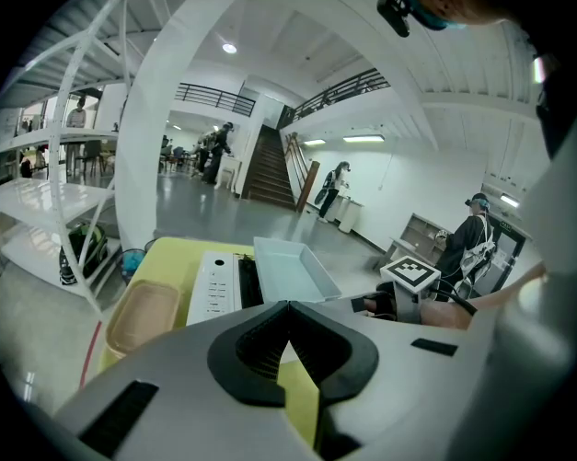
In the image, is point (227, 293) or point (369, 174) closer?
point (227, 293)

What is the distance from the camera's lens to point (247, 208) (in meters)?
2.363

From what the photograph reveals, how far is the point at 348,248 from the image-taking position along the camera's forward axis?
86.84 inches

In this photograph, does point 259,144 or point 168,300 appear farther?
point 259,144

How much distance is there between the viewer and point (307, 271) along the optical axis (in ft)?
1.221

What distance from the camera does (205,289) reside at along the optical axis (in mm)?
231

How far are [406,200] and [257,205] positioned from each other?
118.88 inches

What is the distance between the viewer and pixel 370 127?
8.285 feet

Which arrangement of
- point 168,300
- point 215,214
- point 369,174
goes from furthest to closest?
point 369,174, point 215,214, point 168,300

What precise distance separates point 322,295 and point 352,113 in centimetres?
347.6

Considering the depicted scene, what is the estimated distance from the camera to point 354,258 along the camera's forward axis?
2.070 meters

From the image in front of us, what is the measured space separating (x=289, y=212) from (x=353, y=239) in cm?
153.6

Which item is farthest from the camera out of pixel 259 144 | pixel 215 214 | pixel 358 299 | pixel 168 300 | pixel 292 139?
pixel 292 139

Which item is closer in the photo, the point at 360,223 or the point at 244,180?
the point at 244,180

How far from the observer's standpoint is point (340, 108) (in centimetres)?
246.7

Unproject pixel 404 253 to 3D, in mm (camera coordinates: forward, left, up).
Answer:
(2128, -2148, -419)

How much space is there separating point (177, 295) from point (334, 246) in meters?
2.131

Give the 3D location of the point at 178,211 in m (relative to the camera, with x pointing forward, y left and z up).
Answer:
(1.463, 1.368, 0.248)

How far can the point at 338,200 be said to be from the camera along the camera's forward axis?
3.408 meters

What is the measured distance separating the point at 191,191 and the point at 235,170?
1090 mm

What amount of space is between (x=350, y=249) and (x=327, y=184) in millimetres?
1720

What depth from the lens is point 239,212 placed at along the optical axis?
6.918ft

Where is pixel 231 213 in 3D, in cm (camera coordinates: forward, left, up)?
(196.0, 84.4, 26.1)
